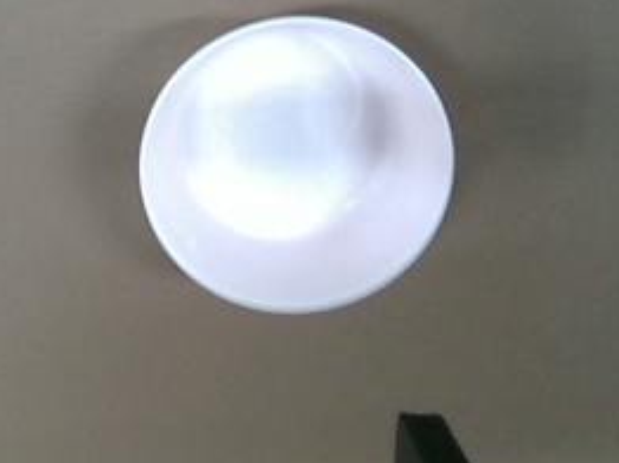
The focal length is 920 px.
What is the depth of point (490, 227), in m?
0.399
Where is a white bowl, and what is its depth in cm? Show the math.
Pixel: (296, 145)
Edges: (140, 164), (452, 164)
Size in pixels = 452 − 140 = 312 px
Real size ≈ 12.5 cm
Distance from the camera = focal length × real size / size in pixels = 920 × 12.5 / 312 = 36.9 cm
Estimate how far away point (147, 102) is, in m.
0.387
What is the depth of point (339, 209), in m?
0.391
